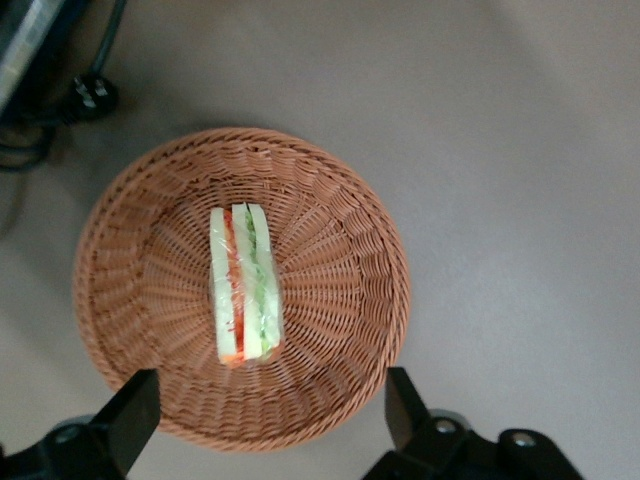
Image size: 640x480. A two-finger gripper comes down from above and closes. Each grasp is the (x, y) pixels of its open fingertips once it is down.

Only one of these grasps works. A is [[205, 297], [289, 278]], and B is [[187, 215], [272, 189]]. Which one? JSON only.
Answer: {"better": "A", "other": "off_balance"}

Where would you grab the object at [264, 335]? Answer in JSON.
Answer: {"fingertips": [[202, 289], [291, 276]]}

